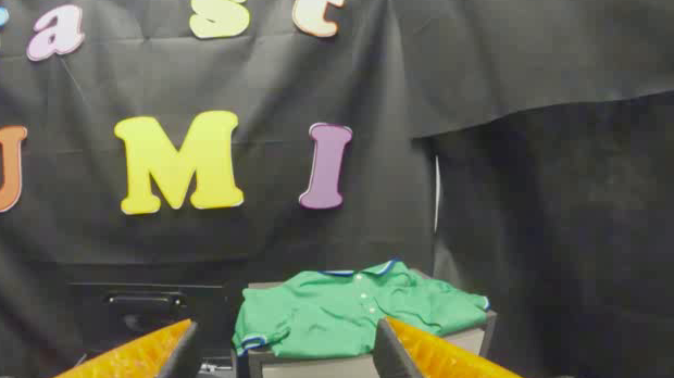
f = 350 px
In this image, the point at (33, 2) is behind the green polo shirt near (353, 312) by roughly one hundred seventy-seven millimetres.
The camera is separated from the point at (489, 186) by eight hundred twenty-one millimetres.
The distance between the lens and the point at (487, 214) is eight hundred thirty-one millimetres.
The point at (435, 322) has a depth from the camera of four hundred sixty-three millimetres.
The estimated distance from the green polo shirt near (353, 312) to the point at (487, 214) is four hundred ninety-three millimetres.
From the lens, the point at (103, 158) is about eight hundred forty-nine millimetres away.
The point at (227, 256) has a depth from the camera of nine hundred eighty-five millimetres.
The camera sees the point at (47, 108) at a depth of seven hundred seventy-nine millimetres.
